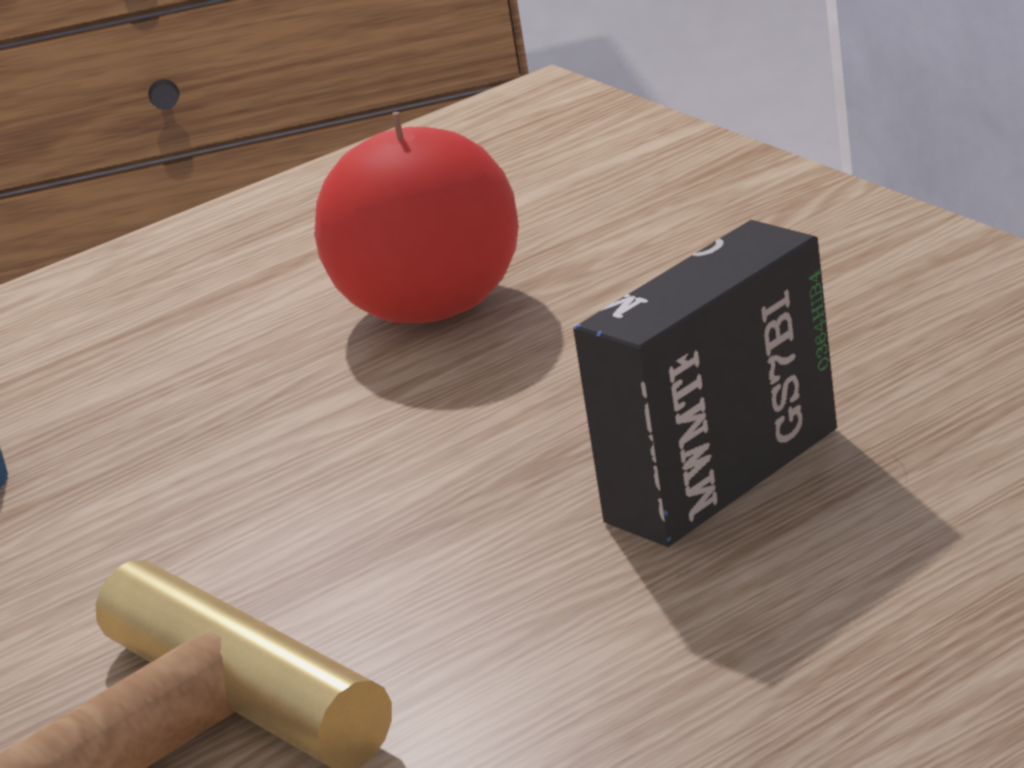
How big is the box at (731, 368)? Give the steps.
Real span ≈ 9.1 cm
Edges: (592, 453), (825, 312)
Span in pixels = √((825 - 592)² + (453 - 312)²) = 272 px
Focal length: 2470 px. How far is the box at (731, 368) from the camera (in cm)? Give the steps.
Distance = focal length × real span / span in pixels = 2470 × 9.1 / 272 = 82.6 cm
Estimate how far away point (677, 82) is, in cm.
296.5
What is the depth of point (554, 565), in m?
0.770
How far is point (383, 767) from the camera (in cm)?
69.1
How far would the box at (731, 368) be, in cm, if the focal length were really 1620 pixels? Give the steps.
Distance = focal length × real span / span in pixels = 1620 × 9.1 / 272 = 54.2 cm
